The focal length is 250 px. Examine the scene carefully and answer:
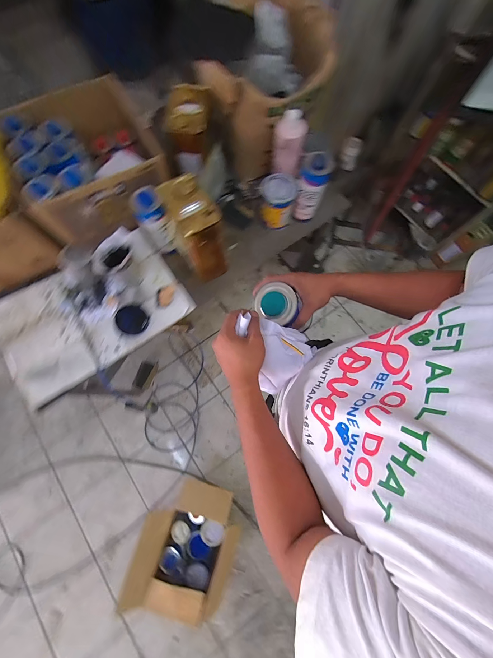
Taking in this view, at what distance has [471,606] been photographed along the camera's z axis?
130 millimetres

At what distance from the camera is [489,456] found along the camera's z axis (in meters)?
0.162

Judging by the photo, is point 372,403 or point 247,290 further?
point 247,290

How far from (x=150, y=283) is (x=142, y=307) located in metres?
0.078

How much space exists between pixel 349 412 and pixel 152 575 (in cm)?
112.3

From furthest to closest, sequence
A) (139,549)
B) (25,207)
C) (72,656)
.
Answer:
(72,656) > (139,549) > (25,207)

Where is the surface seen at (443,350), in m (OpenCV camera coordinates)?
(0.184, 0.020, 0.233)

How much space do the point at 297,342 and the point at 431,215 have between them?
1.609 meters

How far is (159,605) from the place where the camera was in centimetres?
87.6

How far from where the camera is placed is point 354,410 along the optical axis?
0.266 meters

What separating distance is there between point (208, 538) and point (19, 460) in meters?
1.063

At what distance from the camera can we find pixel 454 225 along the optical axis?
129.8cm

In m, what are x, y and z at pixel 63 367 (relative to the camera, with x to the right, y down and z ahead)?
(-0.522, 0.111, 0.710)

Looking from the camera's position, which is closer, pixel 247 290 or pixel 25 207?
pixel 25 207

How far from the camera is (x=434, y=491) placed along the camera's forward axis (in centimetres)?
17.3

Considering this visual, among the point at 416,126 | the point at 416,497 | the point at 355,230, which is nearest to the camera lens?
the point at 416,497

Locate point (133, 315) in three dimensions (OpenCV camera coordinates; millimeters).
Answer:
(-345, -41, 759)

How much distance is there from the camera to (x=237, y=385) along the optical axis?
38.6 centimetres

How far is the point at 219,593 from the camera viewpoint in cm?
104.2

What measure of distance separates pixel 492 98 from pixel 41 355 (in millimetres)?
1586

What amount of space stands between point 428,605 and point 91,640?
5.484 ft

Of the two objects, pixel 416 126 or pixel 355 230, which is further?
pixel 355 230

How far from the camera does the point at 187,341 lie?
1.443 meters
